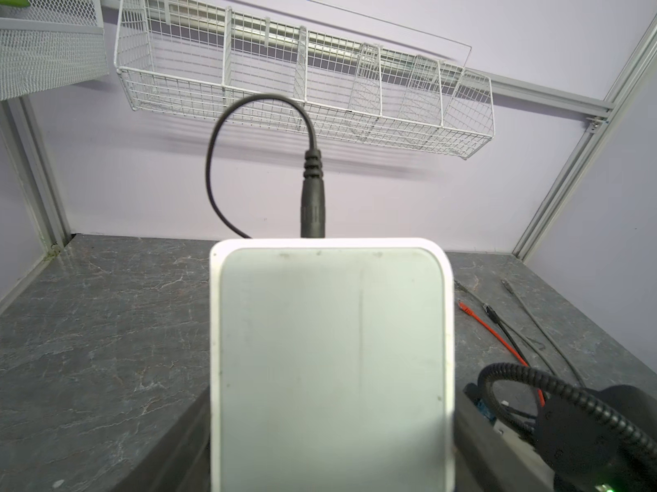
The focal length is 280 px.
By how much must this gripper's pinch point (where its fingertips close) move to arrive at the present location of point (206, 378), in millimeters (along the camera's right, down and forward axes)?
(-159, 114, 271)

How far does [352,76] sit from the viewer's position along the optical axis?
51.8 centimetres

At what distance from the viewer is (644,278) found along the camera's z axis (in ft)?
2.050

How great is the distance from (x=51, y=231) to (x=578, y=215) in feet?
3.999

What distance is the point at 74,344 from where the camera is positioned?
36.6cm

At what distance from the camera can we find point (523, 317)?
23.86 inches

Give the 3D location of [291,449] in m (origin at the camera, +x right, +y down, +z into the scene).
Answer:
(-0.009, 0.048, 0.071)

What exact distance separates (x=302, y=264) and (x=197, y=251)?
56.4cm

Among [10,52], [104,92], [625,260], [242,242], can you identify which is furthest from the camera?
[625,260]

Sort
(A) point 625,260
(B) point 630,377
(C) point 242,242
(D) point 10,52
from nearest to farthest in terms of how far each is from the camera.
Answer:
(C) point 242,242 < (D) point 10,52 < (B) point 630,377 < (A) point 625,260

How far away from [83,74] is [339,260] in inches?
18.74

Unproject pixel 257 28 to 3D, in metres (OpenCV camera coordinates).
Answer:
(-0.115, -0.327, 0.438)

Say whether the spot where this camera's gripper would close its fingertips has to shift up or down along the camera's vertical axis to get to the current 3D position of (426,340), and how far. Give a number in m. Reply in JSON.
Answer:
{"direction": "up", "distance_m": 0.027}

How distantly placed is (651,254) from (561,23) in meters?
0.501

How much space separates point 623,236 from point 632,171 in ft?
0.466

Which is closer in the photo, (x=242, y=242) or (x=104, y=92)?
(x=242, y=242)

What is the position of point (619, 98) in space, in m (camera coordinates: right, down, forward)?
(0.686, -0.328, 0.661)

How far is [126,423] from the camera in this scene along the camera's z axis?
309mm

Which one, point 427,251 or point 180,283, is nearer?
point 427,251

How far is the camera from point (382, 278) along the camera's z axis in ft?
0.241

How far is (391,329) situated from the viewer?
0.073m

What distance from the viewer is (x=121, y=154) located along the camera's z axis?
510 mm

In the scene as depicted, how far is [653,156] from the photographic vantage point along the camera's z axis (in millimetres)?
621

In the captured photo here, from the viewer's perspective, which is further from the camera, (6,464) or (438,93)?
(438,93)

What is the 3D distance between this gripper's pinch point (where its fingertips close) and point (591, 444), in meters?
0.193

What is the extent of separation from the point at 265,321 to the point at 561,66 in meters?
0.840

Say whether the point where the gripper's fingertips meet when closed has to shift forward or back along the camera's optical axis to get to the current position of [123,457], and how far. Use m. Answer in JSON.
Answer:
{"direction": "forward", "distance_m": 0.191}
